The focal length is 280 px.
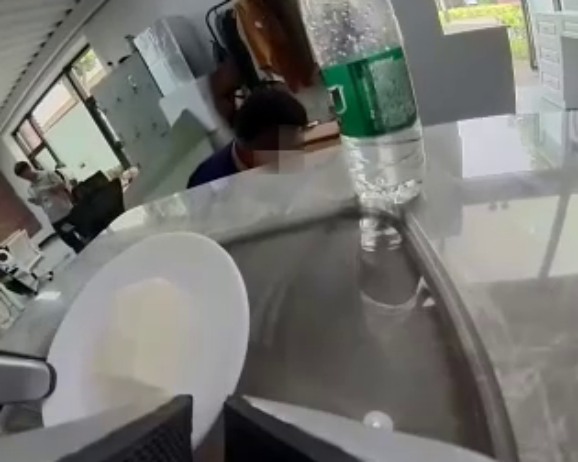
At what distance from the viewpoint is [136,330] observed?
14.8 centimetres

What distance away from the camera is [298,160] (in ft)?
1.350

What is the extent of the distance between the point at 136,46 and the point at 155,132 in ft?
3.084

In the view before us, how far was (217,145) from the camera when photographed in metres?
2.633

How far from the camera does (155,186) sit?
307.0cm

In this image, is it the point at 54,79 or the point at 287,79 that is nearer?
the point at 287,79

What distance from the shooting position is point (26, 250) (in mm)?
2761

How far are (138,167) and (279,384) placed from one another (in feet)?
11.755

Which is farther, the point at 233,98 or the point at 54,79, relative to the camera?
the point at 54,79

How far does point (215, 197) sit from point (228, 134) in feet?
8.166

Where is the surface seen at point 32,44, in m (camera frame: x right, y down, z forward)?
(-3.024, -2.562, 2.200)

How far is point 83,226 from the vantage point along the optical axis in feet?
6.059

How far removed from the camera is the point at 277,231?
0.265 meters

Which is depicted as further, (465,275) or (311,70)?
(311,70)

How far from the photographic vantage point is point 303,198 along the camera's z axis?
0.995 ft

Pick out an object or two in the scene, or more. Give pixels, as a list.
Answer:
- plate (217, 305)

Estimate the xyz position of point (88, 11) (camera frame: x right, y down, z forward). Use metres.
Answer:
(-2.108, -2.709, 2.247)

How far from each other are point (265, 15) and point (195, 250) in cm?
263.3
